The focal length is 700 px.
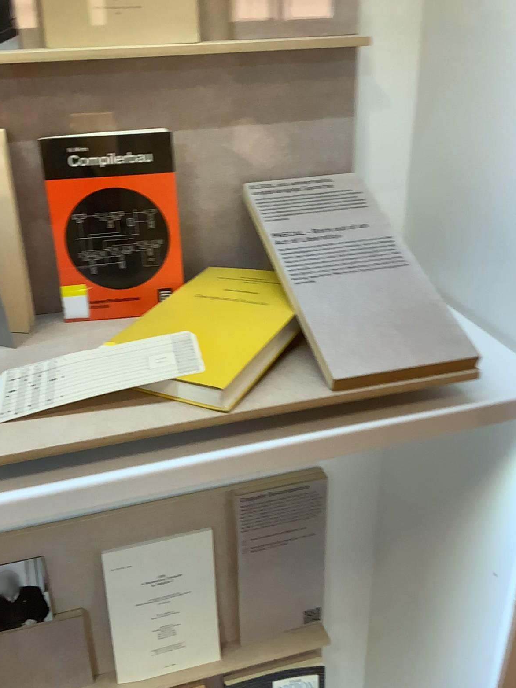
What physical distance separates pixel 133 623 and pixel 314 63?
34.2 inches

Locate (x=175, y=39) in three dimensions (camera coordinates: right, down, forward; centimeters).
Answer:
(-9, -32, 73)

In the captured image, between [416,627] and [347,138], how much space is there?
761mm

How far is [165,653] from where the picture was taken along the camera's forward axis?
1.15m

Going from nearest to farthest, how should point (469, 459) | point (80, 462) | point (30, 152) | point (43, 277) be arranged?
point (80, 462), point (30, 152), point (43, 277), point (469, 459)

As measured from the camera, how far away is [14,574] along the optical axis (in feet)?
3.35

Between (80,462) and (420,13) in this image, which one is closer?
(80,462)

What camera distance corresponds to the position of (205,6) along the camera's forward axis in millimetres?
727

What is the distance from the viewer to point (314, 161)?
0.86 meters

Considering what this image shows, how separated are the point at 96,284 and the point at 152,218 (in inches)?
3.9

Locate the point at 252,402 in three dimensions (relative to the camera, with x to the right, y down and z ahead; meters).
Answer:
(-0.01, 0.05, 0.63)

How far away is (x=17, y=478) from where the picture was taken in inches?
23.5

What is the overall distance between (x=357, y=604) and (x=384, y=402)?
76 cm

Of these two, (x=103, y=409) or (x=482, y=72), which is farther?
(x=482, y=72)

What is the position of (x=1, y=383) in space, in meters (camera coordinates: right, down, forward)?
(-0.24, 0.04, 0.65)

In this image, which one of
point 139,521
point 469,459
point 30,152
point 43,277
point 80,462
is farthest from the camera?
point 139,521

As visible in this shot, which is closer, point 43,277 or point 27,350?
point 27,350

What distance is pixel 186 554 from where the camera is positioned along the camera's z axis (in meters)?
1.10

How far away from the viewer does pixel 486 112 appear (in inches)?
30.1

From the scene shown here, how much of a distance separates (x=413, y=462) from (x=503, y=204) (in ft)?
1.44

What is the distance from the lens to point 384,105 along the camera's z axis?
891 millimetres

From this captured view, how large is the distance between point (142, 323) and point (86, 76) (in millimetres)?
274

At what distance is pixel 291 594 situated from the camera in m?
1.20
